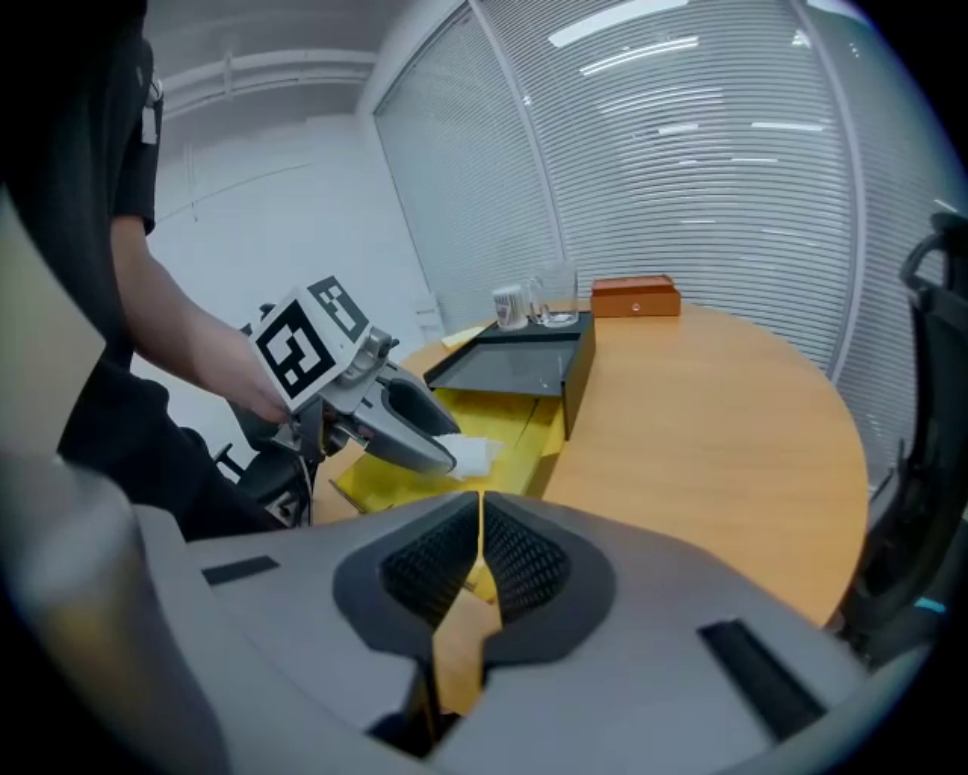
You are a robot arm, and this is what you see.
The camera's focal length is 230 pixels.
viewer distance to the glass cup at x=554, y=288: 33.1 centimetres
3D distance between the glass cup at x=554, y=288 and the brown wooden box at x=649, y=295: 36.0 centimetres
